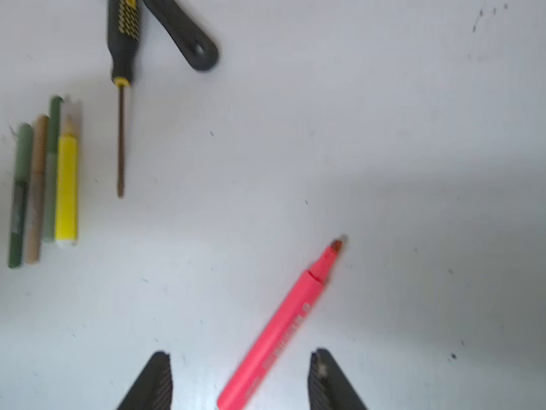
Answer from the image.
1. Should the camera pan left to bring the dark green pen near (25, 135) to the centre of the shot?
yes
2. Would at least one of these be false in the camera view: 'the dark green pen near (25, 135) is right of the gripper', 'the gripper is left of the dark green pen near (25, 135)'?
yes
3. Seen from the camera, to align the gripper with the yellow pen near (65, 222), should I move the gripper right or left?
left
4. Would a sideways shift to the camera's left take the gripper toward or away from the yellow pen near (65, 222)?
toward
